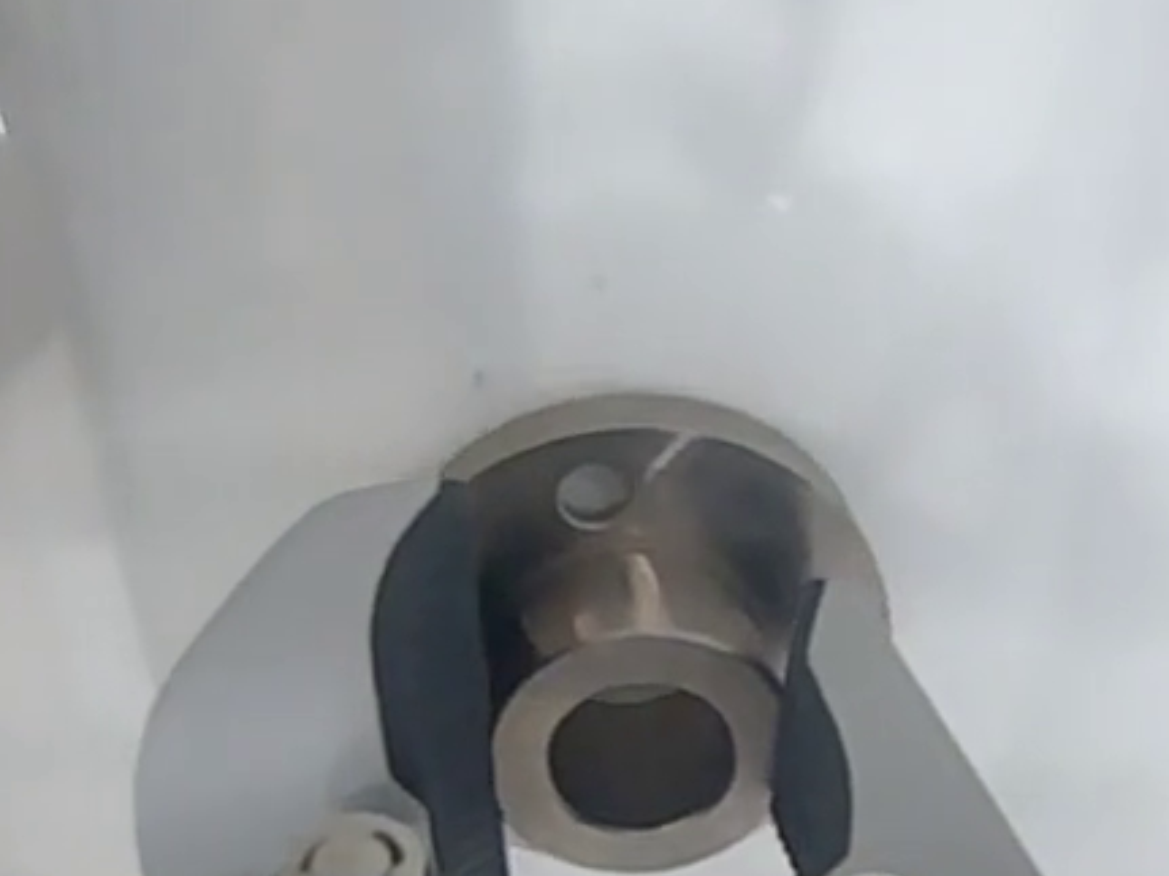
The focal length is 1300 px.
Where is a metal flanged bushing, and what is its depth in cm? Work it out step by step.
Position in the image: (652, 543)
Endpoints: (643, 400), (712, 854)
Apparent size = √((712 - 643)² + (854 - 400)²) = 459 px
Real size ≈ 4.8 cm
Depth = focal length × real size / apparent size = 1300 × 4.8 / 459 = 13.6 cm
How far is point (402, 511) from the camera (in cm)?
12.7
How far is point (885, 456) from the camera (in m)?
0.133
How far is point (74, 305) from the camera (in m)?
0.121
